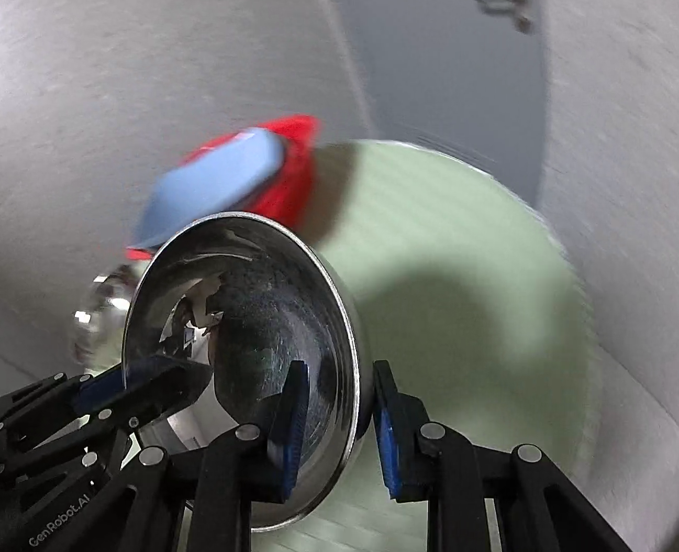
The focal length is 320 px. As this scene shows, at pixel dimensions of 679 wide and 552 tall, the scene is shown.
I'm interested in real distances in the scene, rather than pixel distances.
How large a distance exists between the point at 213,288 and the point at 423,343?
158 millimetres

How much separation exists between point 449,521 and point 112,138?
127.7cm

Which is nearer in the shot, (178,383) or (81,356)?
(178,383)

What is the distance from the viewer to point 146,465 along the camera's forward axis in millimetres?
56

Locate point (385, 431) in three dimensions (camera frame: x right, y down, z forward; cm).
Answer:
(1.3, 4.3, 8.1)

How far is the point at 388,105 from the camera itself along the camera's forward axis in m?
1.274

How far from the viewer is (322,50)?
110.0 centimetres

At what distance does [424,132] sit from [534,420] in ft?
4.172

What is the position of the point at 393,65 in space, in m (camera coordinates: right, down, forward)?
(0.206, -0.825, 1.050)

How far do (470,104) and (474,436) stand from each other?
104.8 cm

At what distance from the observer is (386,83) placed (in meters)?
1.169

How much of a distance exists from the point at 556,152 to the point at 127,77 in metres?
1.351

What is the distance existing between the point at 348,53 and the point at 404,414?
57.04 inches

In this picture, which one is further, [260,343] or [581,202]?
[581,202]

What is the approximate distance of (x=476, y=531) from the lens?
40 millimetres

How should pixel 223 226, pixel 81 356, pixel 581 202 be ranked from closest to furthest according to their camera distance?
pixel 223 226 → pixel 81 356 → pixel 581 202

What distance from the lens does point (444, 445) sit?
67 millimetres

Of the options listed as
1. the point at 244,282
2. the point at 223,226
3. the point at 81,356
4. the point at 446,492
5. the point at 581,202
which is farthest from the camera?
the point at 581,202

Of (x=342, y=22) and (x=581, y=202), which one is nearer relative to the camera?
(x=581, y=202)

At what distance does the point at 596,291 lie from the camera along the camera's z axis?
82.5 centimetres

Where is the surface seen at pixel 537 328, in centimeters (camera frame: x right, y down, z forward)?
(14.6, 3.7, 20.4)

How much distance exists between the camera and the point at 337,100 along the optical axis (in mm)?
1289

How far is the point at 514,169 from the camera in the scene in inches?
36.71
